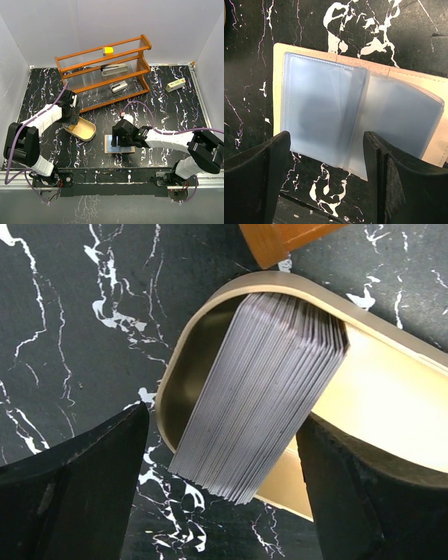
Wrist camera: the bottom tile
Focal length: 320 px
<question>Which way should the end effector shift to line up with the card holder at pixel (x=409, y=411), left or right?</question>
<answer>right</answer>
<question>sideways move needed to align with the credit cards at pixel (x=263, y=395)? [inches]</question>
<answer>right: 0.6</answer>
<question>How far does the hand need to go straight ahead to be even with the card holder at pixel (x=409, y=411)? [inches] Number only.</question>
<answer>0.5</answer>
